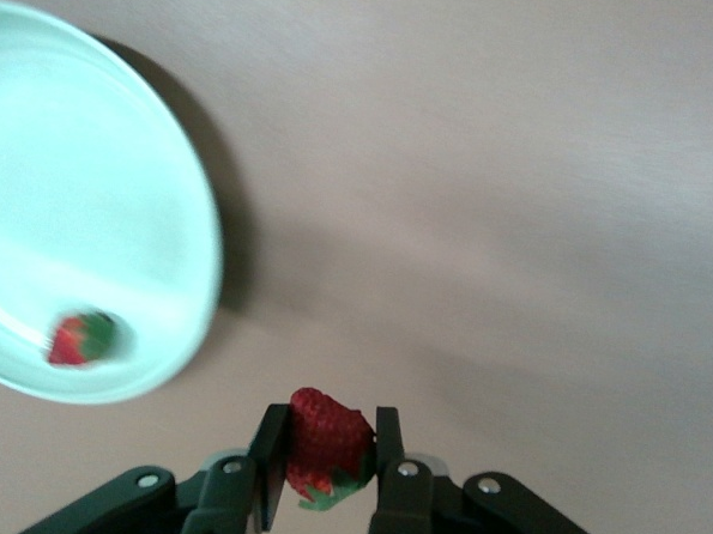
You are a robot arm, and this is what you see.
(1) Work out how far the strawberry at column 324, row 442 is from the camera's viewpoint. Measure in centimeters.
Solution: about 14.2 cm
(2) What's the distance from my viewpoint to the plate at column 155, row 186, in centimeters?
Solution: about 23.4 cm
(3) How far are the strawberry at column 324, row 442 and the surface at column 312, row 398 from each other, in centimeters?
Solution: about 1.7 cm
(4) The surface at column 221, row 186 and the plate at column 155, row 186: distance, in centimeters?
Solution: about 3.3 cm
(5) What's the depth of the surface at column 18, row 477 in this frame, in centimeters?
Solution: about 32.2 cm
